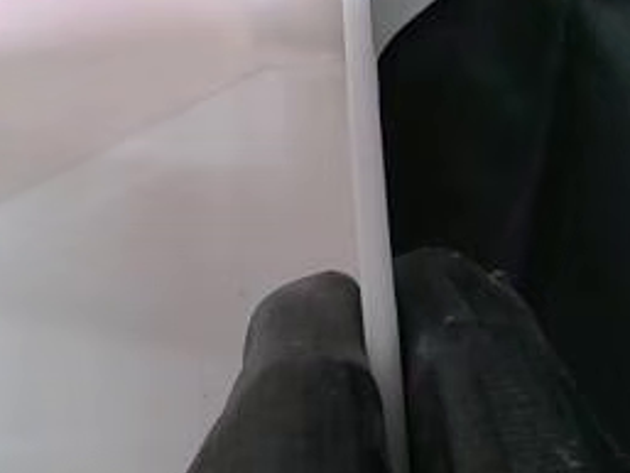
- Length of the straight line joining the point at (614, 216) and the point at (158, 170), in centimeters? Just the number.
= 6.5
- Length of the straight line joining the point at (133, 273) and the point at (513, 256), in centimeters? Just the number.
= 5.3
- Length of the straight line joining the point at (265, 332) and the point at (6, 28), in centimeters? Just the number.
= 6.8
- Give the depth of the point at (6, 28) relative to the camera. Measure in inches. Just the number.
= 4.9
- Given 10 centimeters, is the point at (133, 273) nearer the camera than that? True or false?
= False
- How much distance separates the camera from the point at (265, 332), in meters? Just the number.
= 0.078
